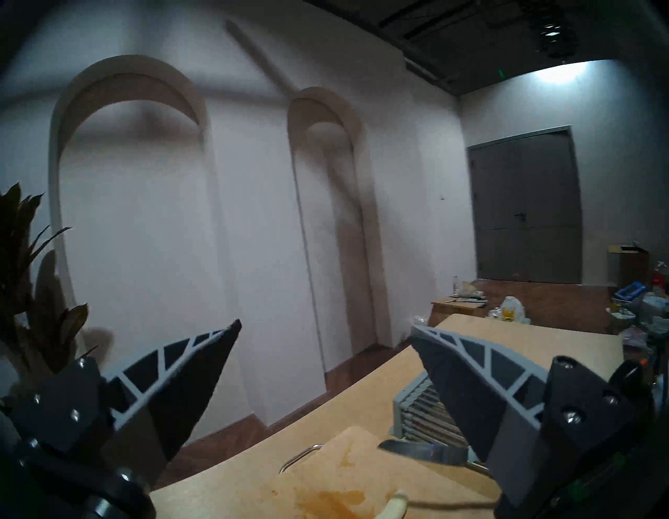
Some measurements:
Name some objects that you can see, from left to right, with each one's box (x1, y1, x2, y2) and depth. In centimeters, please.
- small wooden table: [151, 314, 623, 519], 35.7 cm
- wooden cutting board: [229, 426, 495, 519], 36.3 cm
- gray dish rack: [390, 371, 490, 476], 41.5 cm
- gray double door: [468, 130, 582, 283], 335.6 cm
- white plastic bag: [500, 296, 526, 323], 172.3 cm

